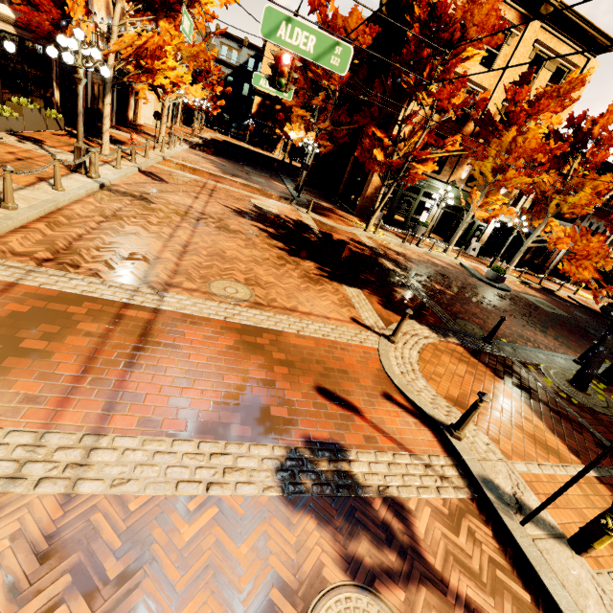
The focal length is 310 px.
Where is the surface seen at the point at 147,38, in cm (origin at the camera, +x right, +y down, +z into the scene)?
(-539, -910, 1042)

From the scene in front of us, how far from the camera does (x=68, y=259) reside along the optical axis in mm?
5707

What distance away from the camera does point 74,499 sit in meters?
2.64

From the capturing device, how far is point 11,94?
11.8 m

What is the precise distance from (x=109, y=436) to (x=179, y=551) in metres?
1.35

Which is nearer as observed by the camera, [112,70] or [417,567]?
[417,567]

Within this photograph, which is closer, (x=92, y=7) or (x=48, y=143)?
(x=48, y=143)

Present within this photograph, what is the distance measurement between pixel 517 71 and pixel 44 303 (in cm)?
2580

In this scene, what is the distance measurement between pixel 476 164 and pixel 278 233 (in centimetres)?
1341

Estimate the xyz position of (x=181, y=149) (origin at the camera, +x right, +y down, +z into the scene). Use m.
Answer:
(-8.76, -10.97, 21.47)

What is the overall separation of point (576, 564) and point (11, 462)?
5.99 metres

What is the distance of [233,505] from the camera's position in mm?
3014

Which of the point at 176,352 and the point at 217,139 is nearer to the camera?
the point at 176,352

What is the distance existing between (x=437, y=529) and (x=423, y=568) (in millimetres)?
523

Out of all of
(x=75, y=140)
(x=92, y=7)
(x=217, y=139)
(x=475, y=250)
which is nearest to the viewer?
(x=75, y=140)

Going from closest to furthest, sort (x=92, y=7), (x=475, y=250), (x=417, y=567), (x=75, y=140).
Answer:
1. (x=417, y=567)
2. (x=75, y=140)
3. (x=92, y=7)
4. (x=475, y=250)

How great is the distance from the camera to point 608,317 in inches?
768

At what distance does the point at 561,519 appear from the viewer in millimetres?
4070

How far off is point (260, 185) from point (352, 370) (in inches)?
692

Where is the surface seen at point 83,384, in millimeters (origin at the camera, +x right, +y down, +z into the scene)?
(-2610, 915, 3592)

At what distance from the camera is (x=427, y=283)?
1275 cm

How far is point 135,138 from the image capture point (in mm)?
13883

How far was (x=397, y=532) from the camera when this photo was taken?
3324mm
